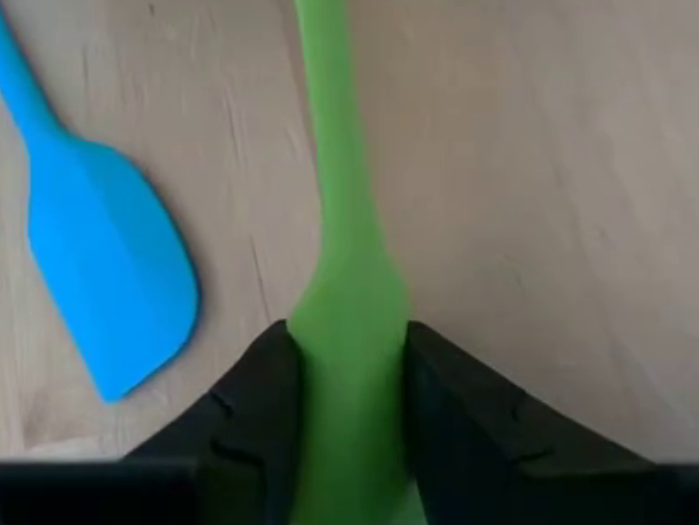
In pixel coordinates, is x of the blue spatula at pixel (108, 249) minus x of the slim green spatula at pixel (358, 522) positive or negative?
Negative
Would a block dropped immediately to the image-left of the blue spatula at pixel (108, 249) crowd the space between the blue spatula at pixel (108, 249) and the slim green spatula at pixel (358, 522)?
No
